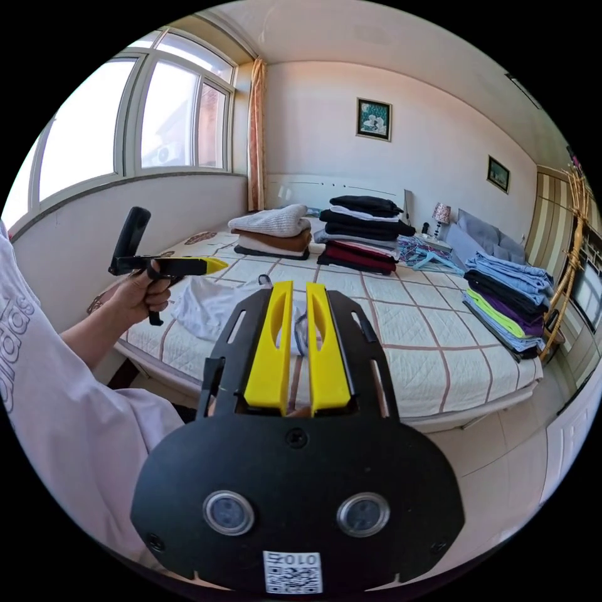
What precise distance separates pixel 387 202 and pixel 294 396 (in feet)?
2.34

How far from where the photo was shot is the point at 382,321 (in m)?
0.44

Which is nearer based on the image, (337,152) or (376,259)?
(376,259)

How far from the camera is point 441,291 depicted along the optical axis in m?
0.60

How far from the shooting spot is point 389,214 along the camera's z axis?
0.54 meters

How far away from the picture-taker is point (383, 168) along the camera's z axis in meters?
1.57

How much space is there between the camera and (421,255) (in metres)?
0.87

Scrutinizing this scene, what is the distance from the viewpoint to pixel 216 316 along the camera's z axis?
1.383 ft

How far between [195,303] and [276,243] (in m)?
0.42

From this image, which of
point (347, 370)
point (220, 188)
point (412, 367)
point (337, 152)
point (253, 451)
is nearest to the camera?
point (253, 451)

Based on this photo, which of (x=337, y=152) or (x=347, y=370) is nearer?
(x=347, y=370)

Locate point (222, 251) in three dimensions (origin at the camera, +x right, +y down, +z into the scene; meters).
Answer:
(-0.391, -0.281, 0.824)

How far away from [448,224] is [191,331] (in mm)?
2725

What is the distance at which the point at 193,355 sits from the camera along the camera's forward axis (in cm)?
36.0

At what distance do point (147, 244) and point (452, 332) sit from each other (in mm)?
1500

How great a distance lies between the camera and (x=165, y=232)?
0.90m

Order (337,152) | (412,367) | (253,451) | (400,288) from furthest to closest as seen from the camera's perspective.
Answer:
(337,152) > (400,288) > (412,367) > (253,451)

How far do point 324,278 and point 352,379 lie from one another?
571mm

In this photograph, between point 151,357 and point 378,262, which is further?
point 378,262

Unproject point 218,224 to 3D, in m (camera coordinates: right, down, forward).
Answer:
(-0.736, -0.756, 1.412)

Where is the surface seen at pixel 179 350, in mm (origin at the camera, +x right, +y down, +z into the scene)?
(-293, 108, 367)

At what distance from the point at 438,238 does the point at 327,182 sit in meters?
1.59

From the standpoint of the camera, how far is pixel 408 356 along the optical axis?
1.149 feet
